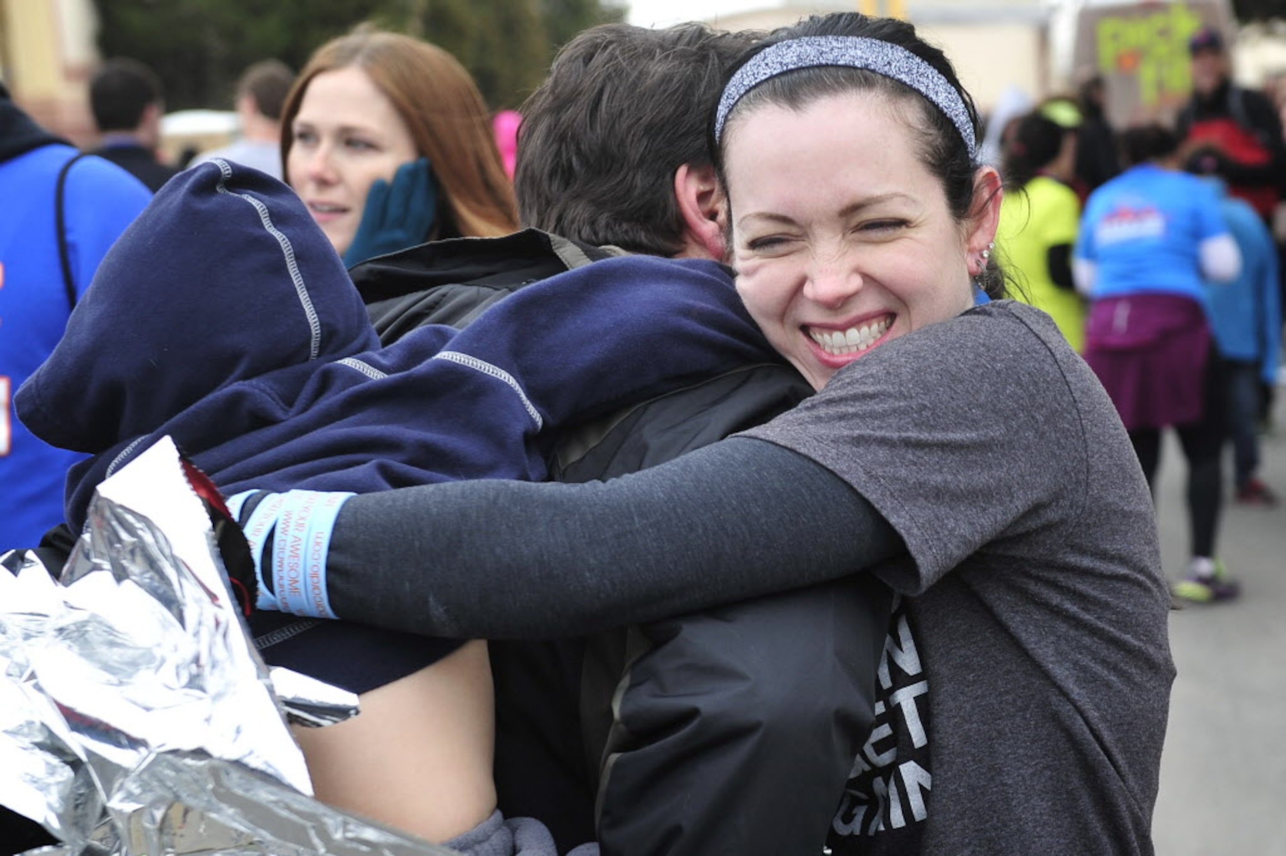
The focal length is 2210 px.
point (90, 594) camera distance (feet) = 4.0
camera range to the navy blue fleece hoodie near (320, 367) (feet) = 4.3
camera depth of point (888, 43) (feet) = 4.6
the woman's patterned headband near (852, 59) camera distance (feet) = 4.5
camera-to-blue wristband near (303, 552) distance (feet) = 4.1
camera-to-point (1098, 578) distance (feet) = 4.4
